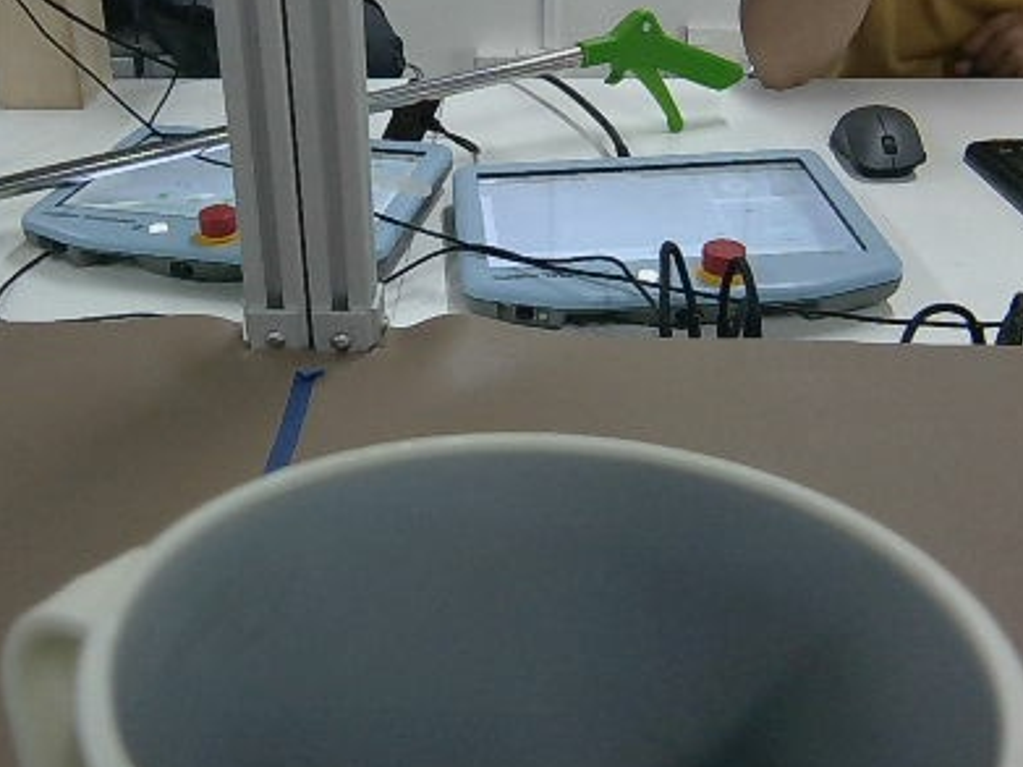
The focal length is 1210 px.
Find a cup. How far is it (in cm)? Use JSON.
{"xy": [448, 647], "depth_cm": 14.7}
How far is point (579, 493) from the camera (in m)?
0.146
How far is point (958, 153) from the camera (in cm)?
105.3
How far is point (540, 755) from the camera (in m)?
0.150
